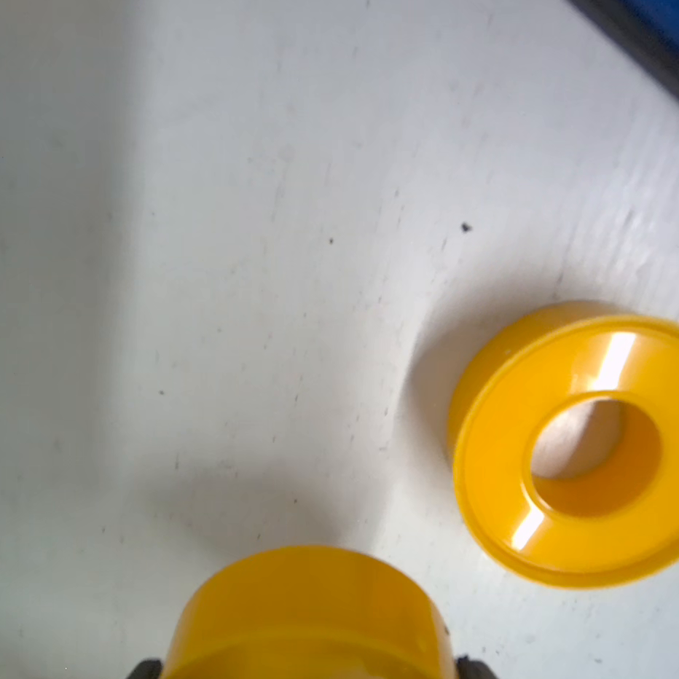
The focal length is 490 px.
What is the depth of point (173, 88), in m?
0.096
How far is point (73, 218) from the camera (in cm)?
10.6
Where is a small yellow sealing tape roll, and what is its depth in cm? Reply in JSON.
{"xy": [597, 527], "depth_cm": 10.2}
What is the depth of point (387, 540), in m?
0.126
